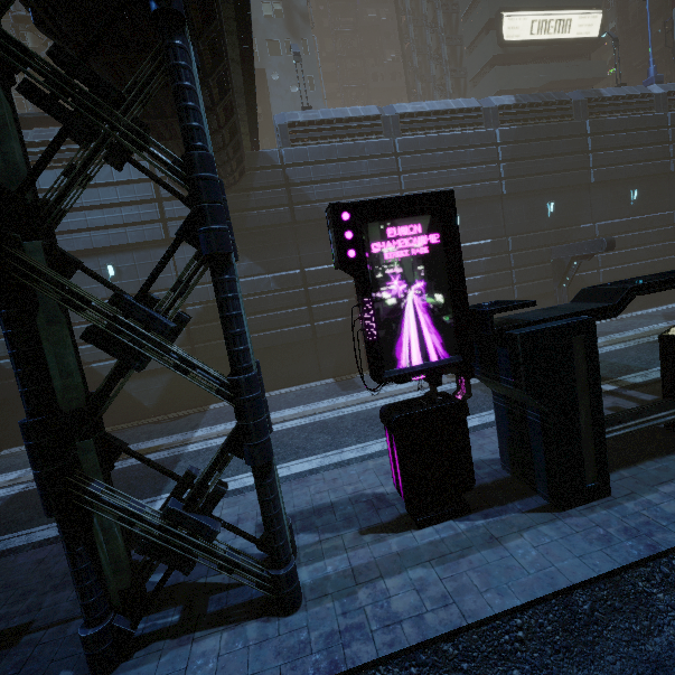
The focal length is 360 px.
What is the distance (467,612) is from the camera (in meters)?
5.00

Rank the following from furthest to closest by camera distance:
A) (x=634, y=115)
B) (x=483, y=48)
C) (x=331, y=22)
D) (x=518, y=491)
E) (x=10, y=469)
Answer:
(x=331, y=22) → (x=483, y=48) → (x=634, y=115) → (x=10, y=469) → (x=518, y=491)

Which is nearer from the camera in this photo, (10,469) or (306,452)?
(306,452)

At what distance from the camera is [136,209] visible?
16623 millimetres

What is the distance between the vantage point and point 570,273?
20.0 m

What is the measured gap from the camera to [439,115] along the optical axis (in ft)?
63.3

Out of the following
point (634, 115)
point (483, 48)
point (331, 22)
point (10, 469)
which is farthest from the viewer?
point (331, 22)

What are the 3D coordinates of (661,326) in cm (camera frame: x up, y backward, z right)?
(58, -1806, 1659)

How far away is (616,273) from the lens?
21890 millimetres

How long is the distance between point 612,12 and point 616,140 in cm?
3707

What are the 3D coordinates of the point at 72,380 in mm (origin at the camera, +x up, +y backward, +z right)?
(-627, -5403, -3934)

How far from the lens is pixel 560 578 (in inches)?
206

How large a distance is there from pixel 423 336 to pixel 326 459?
17.6 feet

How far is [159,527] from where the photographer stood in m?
5.13

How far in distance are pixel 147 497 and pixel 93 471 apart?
16.6 feet

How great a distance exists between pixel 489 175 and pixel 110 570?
22384 millimetres

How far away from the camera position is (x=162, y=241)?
56.1ft

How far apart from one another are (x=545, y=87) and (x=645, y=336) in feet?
97.0

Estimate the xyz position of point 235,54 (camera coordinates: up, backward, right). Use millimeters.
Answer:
(8541, -10651, -3067)

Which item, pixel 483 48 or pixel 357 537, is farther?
pixel 483 48

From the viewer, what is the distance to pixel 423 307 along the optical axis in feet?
21.4

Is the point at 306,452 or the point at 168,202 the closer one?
the point at 306,452

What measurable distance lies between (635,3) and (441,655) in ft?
205
